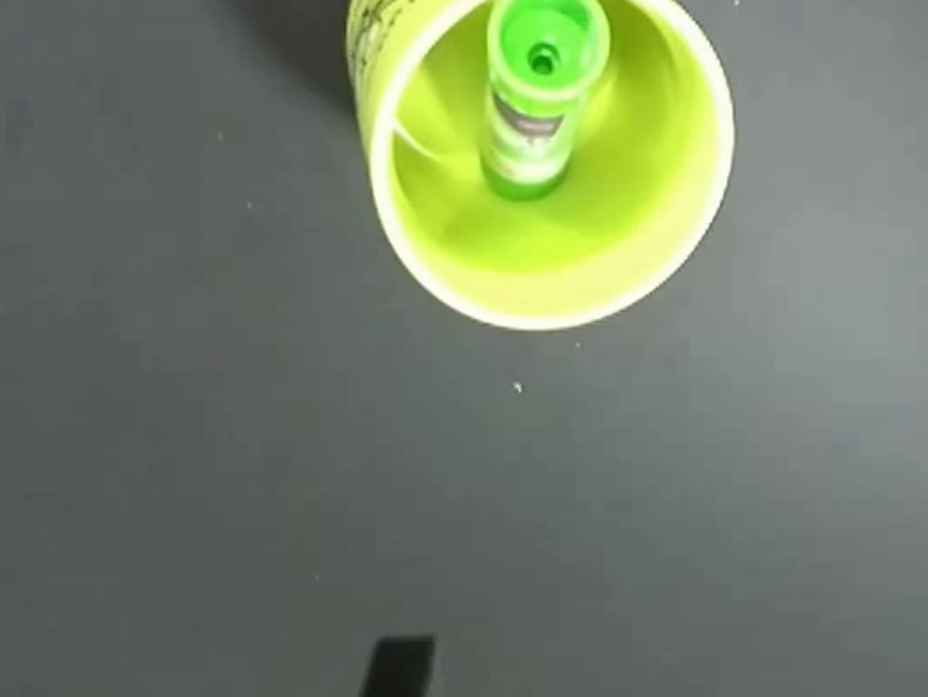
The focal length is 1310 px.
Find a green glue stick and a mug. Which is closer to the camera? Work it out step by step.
Green glue stick: pixel (529, 127), depth ~ 30.8 cm
Mug: pixel (574, 282), depth ~ 33.9 cm
Depths: 30.8 < 33.9
Answer: green glue stick
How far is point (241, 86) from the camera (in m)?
0.374
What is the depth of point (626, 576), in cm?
51.0
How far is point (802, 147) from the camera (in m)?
0.419
